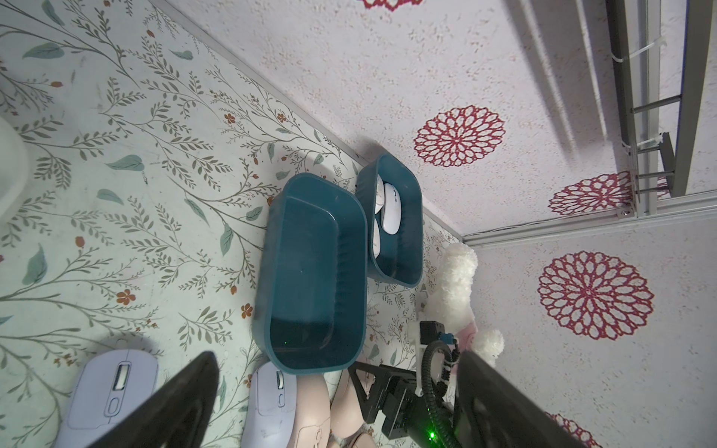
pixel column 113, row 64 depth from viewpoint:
28cm.
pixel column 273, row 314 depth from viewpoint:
35cm.
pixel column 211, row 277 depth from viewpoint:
31cm.
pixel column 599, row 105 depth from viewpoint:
42cm.
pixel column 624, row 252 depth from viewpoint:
62cm.
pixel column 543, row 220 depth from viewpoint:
74cm.
